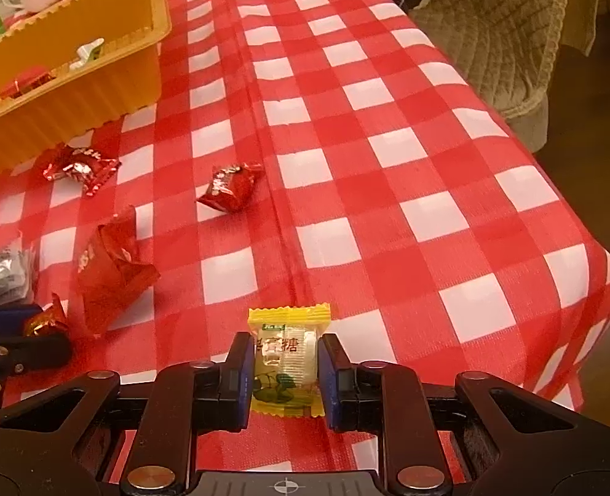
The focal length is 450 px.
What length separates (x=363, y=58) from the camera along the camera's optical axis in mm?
320

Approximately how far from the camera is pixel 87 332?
226mm

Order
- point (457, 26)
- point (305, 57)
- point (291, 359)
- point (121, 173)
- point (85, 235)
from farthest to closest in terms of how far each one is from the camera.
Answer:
point (457, 26) → point (305, 57) → point (121, 173) → point (85, 235) → point (291, 359)

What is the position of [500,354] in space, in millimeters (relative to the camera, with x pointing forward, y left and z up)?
(182, -84, -46)

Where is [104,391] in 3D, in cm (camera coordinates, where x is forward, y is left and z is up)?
(8.3, 4.0, -2.9)

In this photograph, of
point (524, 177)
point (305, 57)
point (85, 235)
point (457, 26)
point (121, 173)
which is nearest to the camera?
point (524, 177)

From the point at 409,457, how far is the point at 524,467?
1.8 centimetres

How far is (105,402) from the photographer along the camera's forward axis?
0.261 ft

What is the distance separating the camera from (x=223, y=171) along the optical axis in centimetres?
25.0

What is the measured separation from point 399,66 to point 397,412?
28.3 centimetres

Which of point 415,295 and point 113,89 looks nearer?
point 415,295

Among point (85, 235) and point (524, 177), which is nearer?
point (524, 177)

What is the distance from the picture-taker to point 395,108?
28.2 cm

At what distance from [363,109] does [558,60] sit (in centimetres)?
157.7

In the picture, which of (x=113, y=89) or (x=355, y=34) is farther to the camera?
(x=355, y=34)

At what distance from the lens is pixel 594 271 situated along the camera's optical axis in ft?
0.68

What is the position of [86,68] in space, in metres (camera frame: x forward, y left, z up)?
(0.270, 0.148, 0.121)

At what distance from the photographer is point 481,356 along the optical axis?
183mm

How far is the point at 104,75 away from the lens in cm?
29.2

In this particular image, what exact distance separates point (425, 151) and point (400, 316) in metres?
0.11

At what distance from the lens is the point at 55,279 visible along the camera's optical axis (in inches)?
9.93

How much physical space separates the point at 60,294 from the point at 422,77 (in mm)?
272

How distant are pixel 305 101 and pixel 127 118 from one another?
14.6 centimetres
